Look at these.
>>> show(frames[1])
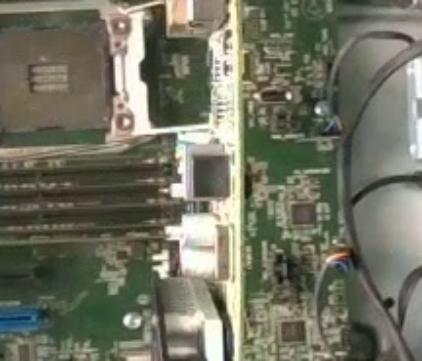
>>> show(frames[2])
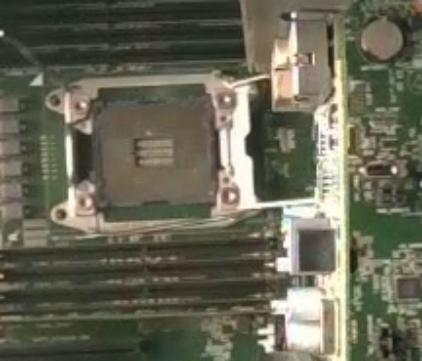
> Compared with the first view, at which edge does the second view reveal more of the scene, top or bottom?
Top.
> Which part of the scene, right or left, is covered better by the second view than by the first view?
Left.
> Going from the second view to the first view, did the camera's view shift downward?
Yes.
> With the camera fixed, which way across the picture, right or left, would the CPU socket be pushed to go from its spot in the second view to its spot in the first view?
Left.
